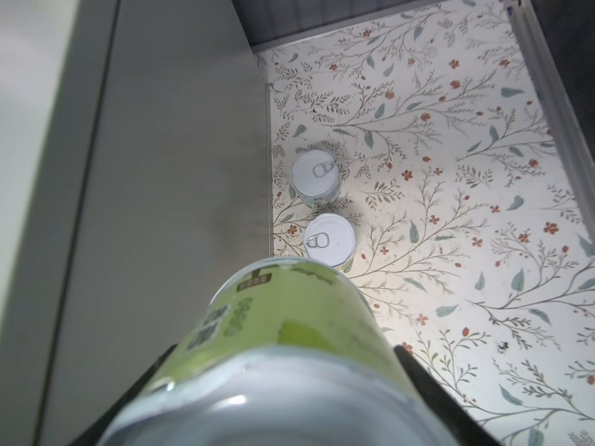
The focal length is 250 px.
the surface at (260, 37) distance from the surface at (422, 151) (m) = 0.439
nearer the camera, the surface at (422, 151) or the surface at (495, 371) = surface at (495, 371)
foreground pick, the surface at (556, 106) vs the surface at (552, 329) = surface at (552, 329)
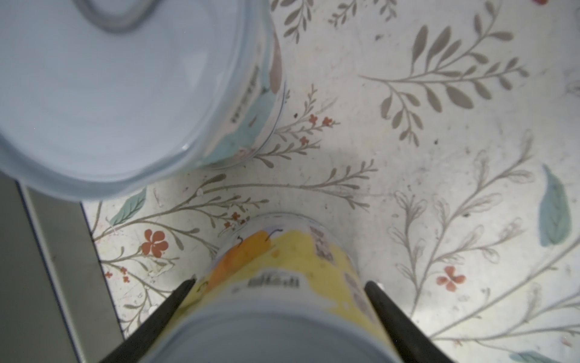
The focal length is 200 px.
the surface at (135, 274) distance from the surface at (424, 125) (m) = 0.167
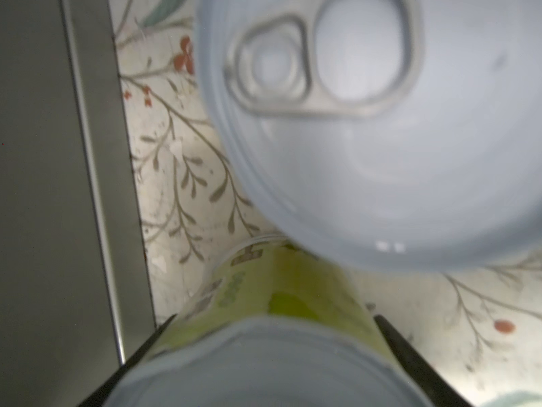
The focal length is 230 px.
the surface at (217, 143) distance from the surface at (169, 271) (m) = 0.063
